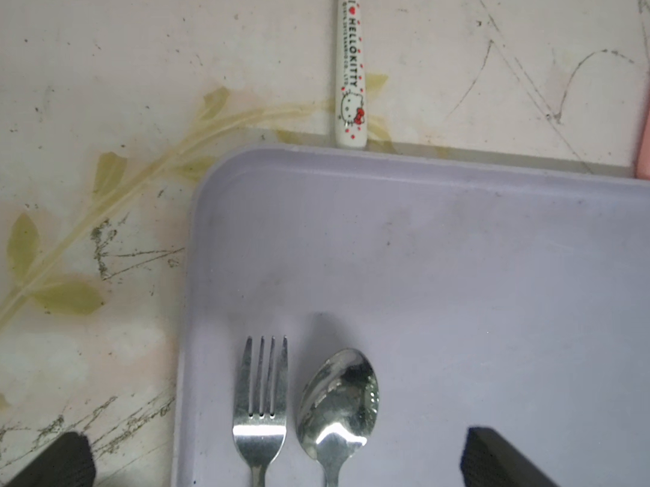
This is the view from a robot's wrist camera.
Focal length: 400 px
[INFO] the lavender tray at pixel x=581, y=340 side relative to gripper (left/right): right
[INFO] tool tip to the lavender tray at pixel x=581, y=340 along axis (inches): 4
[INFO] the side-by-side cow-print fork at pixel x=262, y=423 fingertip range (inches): 3
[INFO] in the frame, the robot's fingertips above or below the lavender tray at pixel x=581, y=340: below
